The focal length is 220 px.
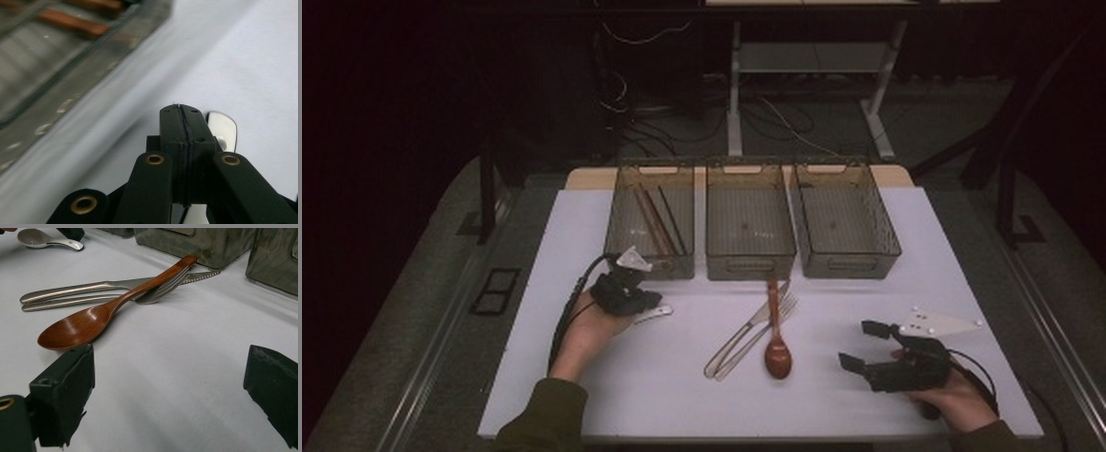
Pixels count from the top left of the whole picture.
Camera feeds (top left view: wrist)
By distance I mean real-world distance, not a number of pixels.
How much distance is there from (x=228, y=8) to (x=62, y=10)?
0.344 feet

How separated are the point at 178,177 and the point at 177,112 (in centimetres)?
2.8

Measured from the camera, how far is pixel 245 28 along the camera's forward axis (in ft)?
0.459

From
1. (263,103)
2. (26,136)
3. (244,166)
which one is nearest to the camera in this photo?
(244,166)

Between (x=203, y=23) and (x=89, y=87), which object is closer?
(x=89, y=87)

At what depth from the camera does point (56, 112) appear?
10.6 centimetres

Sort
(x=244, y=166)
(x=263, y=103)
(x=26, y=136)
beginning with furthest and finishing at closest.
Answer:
(x=263, y=103) > (x=26, y=136) > (x=244, y=166)

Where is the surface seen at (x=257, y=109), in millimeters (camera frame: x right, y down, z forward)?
(61, -2, 123)

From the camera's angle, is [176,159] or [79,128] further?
[79,128]

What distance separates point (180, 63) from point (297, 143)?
7.8cm

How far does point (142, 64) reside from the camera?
13.0 cm

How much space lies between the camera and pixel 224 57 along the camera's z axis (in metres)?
0.133

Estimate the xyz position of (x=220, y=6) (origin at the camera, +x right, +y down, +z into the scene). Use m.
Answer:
(0.047, -0.069, 0.144)

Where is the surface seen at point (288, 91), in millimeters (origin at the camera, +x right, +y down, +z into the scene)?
(82, -12, 127)

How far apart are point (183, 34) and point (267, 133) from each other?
0.076 metres

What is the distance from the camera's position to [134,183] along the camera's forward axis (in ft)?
0.199

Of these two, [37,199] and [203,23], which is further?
[203,23]

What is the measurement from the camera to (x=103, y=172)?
0.110m

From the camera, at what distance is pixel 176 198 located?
3.07 inches

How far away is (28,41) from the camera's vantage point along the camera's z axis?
13.0cm

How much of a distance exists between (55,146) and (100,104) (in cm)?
3.0

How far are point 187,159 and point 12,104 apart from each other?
96 millimetres

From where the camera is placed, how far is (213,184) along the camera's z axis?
6.9cm
